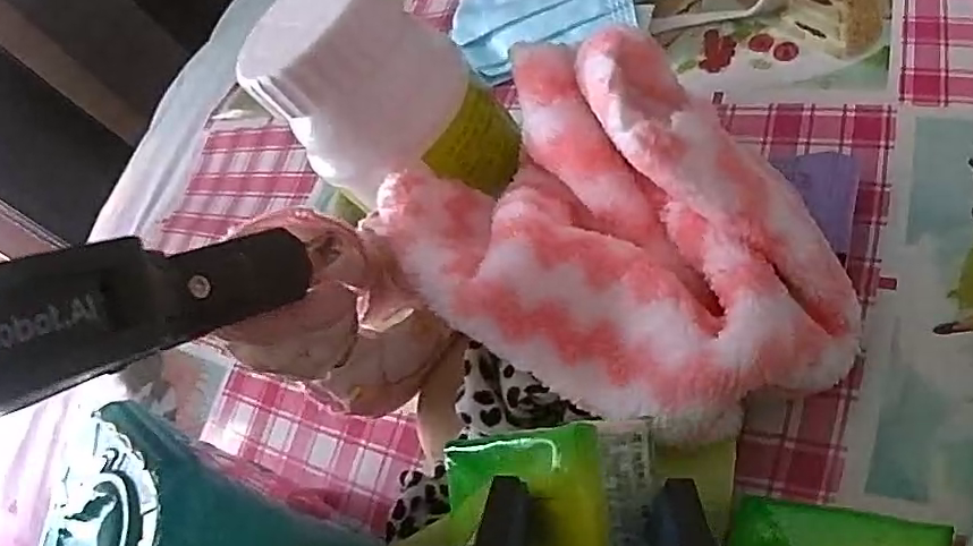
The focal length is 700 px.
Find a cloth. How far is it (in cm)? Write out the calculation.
Location: (649, 265)
Edge pixels: (522, 365), (748, 149)
Size in pixels = √((748 − 522)² + (365 − 149)²) = 313 px
Actual size ≈ 6.6 cm
Distance = focal length × actual size / size in pixels = 700 × 6.6 / 313 = 14.8 cm
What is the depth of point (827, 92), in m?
0.21
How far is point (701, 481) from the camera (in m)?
0.15
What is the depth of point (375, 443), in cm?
22.4
